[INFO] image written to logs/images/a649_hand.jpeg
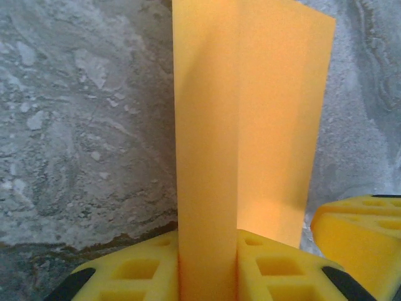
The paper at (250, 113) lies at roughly 9.8 centimetres from the camera.
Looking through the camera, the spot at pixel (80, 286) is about 5.6 centimetres away.
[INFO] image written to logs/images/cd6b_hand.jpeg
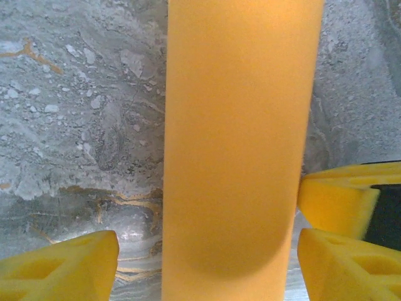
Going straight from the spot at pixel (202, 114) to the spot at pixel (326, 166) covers 10.6 centimetres.
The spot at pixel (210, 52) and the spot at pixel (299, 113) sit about 3.7 centimetres from each other.
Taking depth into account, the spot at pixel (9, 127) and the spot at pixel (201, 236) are 7.9 centimetres apart.
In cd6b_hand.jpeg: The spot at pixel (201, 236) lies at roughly 8.8 centimetres from the camera.
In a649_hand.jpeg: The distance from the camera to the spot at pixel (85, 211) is 7.8 centimetres.
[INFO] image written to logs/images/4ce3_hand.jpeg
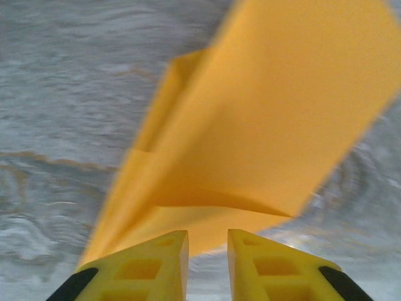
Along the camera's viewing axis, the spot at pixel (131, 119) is 12.2 centimetres out.
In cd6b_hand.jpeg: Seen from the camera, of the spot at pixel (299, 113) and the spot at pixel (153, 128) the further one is the spot at pixel (153, 128).
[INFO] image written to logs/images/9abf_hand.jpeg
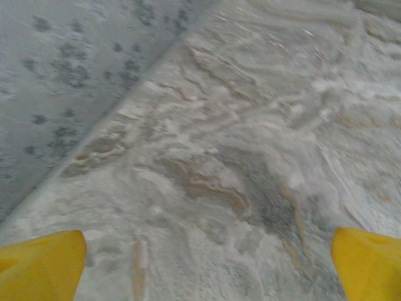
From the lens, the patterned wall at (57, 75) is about 23.4 centimetres away.
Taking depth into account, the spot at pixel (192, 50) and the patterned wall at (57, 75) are 14.4 centimetres apart.
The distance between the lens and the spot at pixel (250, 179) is 20.4 centimetres.
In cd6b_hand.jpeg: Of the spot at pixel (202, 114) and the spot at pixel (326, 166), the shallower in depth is the spot at pixel (202, 114).
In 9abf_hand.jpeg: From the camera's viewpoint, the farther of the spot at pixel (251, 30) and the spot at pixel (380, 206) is the spot at pixel (251, 30).
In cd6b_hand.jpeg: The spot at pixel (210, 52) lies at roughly 7.3 centimetres from the camera.
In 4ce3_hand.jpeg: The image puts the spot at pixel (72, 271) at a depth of 12.9 centimetres.
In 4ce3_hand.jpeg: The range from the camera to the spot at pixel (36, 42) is 11.0 centimetres.
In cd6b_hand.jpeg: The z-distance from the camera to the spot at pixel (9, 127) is 8.7 centimetres.
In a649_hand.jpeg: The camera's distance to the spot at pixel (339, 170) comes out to 15.3 centimetres.
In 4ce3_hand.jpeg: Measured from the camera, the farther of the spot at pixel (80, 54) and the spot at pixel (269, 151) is the spot at pixel (269, 151).
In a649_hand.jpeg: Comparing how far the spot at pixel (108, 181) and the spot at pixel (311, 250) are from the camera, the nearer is the spot at pixel (108, 181).
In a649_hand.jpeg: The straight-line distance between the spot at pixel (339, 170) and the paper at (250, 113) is 9.0 centimetres.
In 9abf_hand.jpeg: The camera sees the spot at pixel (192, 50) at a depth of 28.4 centimetres.
